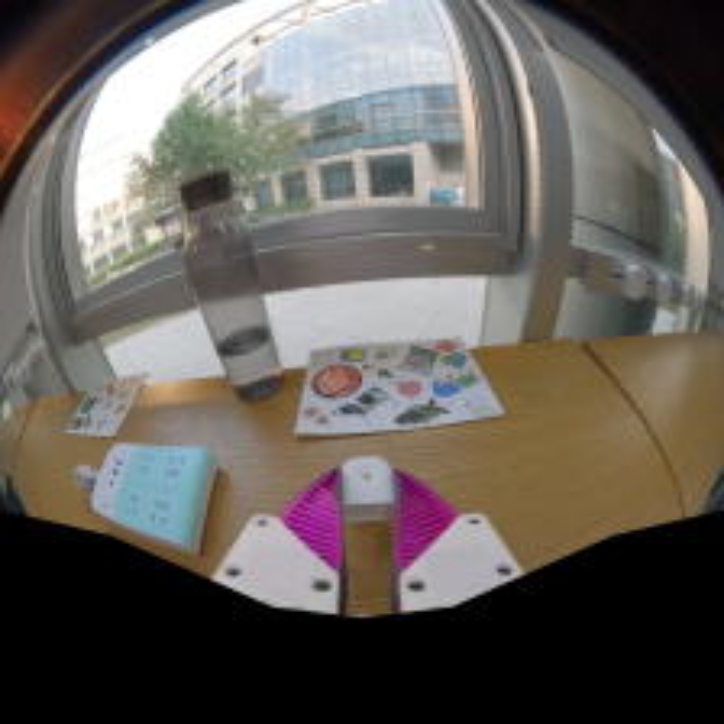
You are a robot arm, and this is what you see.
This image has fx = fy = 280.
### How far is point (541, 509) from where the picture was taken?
17.2 cm

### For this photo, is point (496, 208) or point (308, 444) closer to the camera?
Point (308, 444)

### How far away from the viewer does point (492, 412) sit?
26.6 cm

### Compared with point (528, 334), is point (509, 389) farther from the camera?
No

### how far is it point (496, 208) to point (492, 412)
27.7 cm

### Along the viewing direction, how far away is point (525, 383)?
29.7 cm

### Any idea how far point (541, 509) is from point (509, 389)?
15.1 cm

